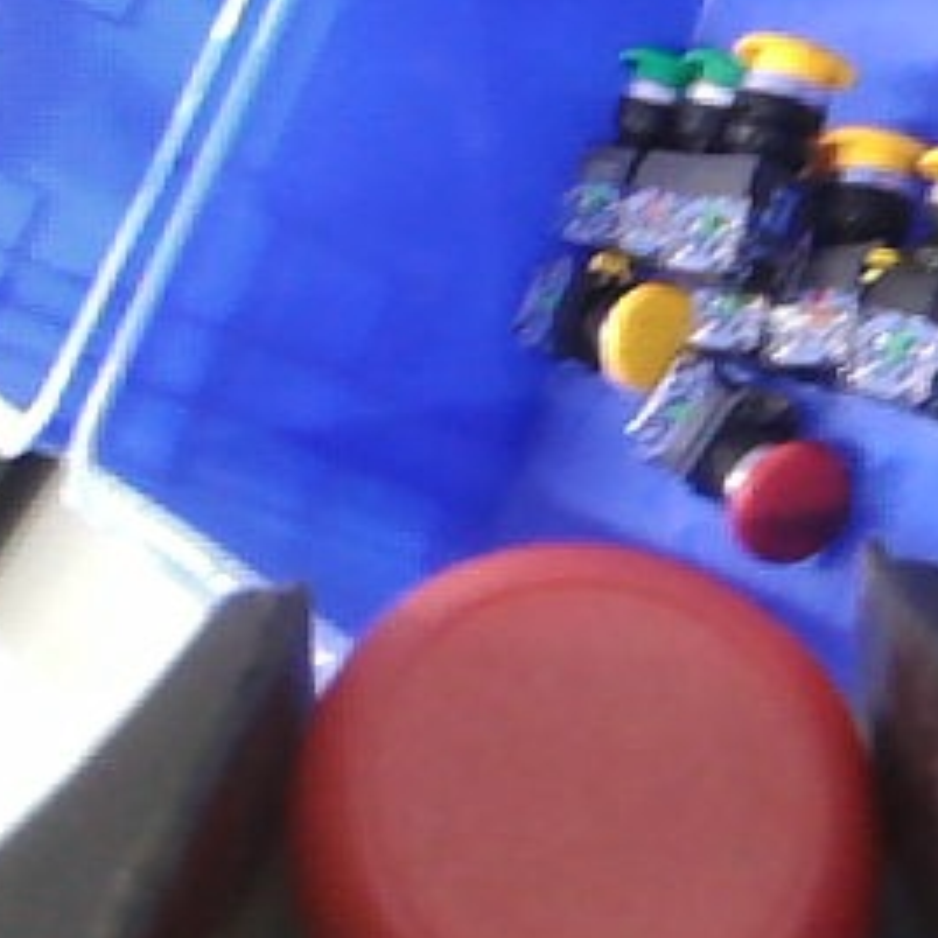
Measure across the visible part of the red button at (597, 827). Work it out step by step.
True size ≈ 3.3 cm
Edges: (295, 827), (873, 827)
Apparent size = 873 - 295 = 578 px
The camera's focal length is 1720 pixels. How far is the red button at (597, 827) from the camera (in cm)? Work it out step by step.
Depth = focal length * true size / apparent size = 1720 * 3.3 / 578 = 9.8 cm
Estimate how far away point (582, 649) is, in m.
0.101
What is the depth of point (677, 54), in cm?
63.7
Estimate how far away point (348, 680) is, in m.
0.100
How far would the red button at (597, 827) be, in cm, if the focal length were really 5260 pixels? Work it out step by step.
Depth = focal length * true size / apparent size = 5260 * 3.3 / 578 = 30.0 cm
